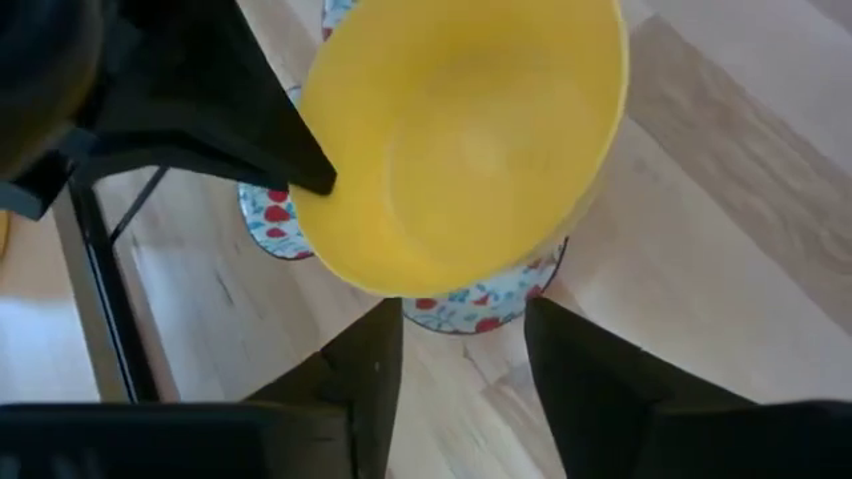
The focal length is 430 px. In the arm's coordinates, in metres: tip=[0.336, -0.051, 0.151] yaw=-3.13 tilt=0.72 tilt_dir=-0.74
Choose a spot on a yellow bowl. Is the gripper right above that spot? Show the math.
Yellow bowl: pixel (462, 95)
Spot straight below the gripper: (601, 306)
Error right in the picture ≈ -0.024 m
Error up in the picture ≈ 0.085 m
Picture right, in the arm's axes = (cos(yaw), sin(yaw)) = (cos(-3.13), sin(-3.13)) = (-1.000, -0.012)
Picture up, in the arm's axes = (-sin(yaw), cos(yaw)) = (0.012, -1.000)
Move = error right × picture right + error up × picture up = -0.024 × (-1.000, -0.012) + 0.085 × (0.012, -1.000) = (0.025, -0.085) m
New position = tip + move = (0.336, -0.051) + (0.025, -0.085) = (0.361, -0.136) m
Length of the move = √(0.025² + (-0.085)²) = 0.089 m
Lined up (within 0.02 m)? 0.089 ≥ 0.02, so no
